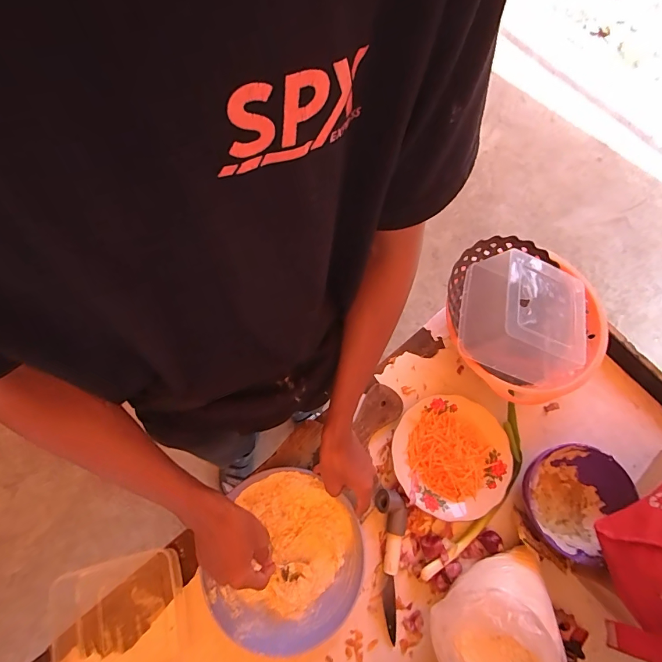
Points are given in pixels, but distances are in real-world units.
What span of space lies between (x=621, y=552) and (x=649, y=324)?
1.338 m

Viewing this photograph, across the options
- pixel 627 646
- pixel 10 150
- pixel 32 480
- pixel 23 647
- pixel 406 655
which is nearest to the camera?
pixel 10 150

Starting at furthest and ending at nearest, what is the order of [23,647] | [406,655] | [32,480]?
[32,480] → [23,647] → [406,655]

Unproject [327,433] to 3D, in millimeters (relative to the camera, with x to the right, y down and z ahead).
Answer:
(-5, 127, 461)

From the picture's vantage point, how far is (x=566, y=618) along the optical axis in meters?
0.537

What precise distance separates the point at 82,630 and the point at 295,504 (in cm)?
32.5

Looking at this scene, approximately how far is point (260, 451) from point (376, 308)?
39.75 inches

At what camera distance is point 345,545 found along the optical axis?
531mm

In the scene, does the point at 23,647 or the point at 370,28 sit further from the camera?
the point at 23,647

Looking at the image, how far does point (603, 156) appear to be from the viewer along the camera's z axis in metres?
1.618

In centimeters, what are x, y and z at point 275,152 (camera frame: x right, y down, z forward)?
(-2.7, -8.7, 18.1)

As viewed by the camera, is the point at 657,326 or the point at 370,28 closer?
the point at 370,28

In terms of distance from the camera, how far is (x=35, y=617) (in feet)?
3.825

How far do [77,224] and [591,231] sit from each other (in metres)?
1.901

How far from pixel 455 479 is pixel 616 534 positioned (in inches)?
7.74

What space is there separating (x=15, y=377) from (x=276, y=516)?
37.6cm

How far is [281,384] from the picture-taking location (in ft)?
1.351

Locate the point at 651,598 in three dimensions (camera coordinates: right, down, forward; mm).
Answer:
(352, 294, 406)

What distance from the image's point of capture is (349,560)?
532 millimetres

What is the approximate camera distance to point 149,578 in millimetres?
532

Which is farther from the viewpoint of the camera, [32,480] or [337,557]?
[32,480]

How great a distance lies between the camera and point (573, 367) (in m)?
0.571

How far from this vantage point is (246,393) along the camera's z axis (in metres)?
0.407
